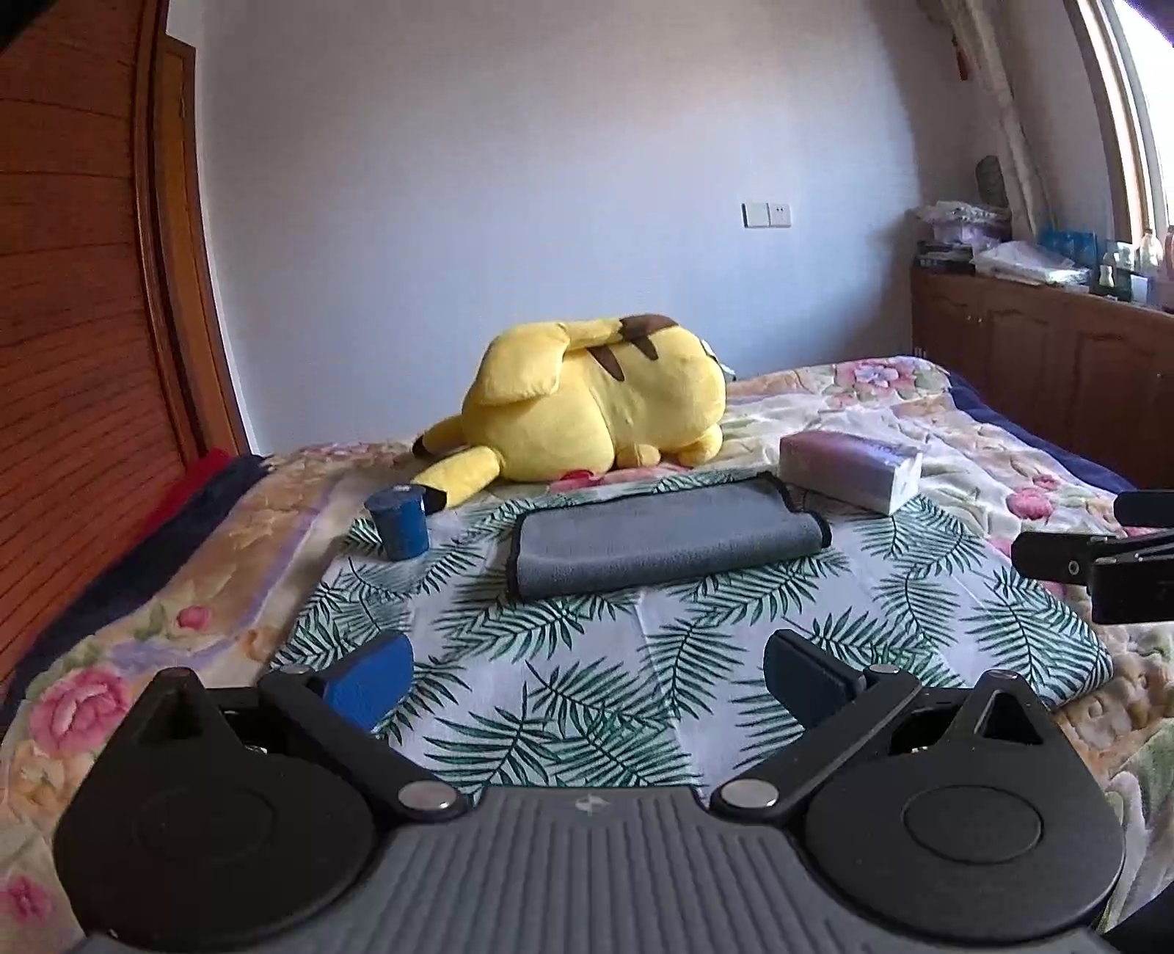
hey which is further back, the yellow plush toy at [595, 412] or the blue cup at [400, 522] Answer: The yellow plush toy.
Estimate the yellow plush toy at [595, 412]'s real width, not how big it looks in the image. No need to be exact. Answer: 22 cm.
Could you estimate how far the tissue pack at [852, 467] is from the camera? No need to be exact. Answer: 52 cm.
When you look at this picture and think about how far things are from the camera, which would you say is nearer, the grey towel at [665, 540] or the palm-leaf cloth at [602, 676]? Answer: The palm-leaf cloth.
